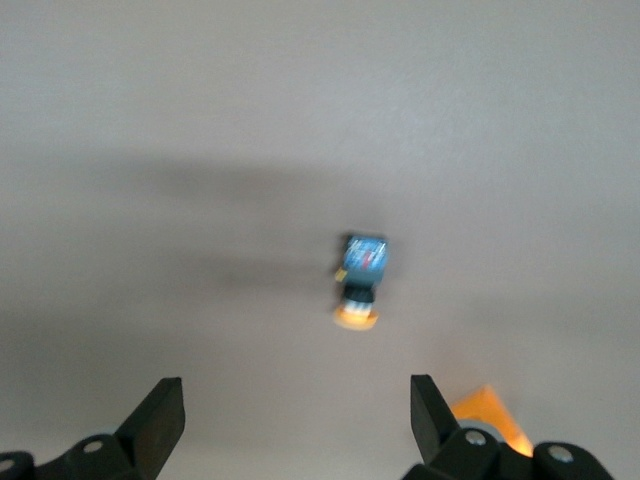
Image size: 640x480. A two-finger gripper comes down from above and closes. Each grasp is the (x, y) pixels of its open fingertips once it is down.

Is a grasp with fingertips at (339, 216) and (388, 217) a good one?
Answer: No

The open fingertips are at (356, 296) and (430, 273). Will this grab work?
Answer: No

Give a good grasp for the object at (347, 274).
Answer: [[324, 276], [389, 280]]

